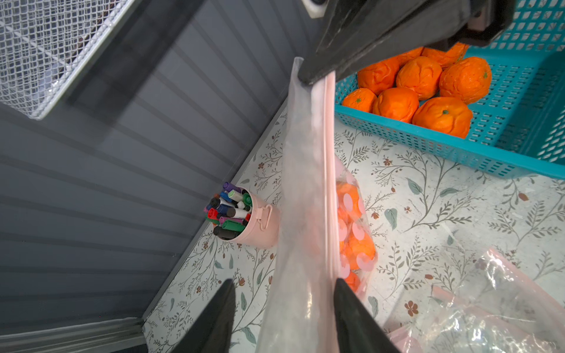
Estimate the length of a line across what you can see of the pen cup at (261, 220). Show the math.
True size ≈ 7.7 cm
Edges: (249, 244), (270, 204)
Size in the image = √((270 - 249)² + (244 - 204)²) = 45 px
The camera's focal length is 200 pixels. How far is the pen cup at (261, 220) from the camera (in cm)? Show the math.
Distance = focal length × true size / size in the image = 200 × 7.7 / 45 = 34.2 cm
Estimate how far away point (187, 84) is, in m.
0.401
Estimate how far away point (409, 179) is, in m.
0.339
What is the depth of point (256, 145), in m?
0.561
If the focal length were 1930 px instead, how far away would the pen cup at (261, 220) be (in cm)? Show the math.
Distance = focal length × true size / size in the image = 1930 × 7.7 / 45 = 330.2 cm
